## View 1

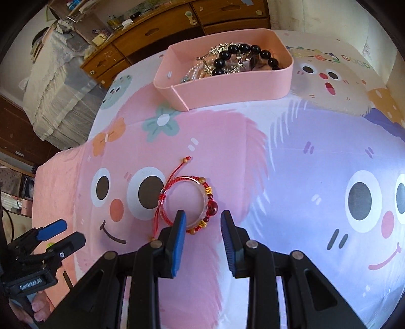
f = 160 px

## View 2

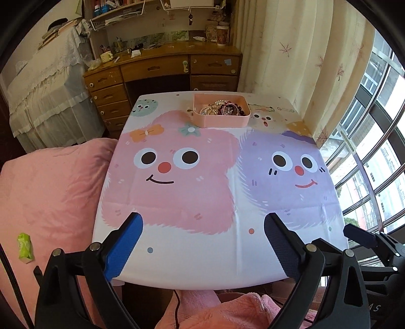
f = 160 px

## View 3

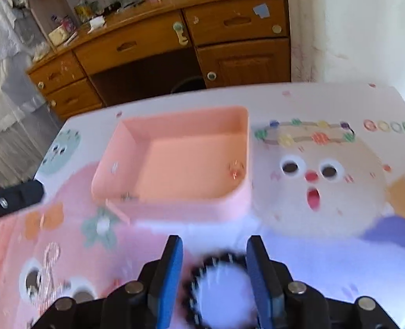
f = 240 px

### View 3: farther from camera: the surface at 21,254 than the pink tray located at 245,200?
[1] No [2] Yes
2

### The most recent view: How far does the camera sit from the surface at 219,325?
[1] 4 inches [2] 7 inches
2

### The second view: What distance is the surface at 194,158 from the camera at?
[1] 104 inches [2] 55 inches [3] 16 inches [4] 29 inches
3

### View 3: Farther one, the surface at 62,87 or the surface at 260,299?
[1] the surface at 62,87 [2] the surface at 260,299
1

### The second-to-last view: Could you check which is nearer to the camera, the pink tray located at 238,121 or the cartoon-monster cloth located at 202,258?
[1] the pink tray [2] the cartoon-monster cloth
2

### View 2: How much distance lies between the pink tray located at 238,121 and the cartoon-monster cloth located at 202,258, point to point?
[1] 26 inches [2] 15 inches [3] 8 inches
2

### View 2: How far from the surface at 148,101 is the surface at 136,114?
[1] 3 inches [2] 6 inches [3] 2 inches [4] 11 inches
1

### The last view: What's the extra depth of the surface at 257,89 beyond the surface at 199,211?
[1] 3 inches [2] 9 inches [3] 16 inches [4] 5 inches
4

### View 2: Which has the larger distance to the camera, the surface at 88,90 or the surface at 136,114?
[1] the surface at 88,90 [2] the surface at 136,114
1

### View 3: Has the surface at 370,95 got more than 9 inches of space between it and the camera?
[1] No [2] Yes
2

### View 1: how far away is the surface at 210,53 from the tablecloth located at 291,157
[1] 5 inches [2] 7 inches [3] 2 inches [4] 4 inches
2

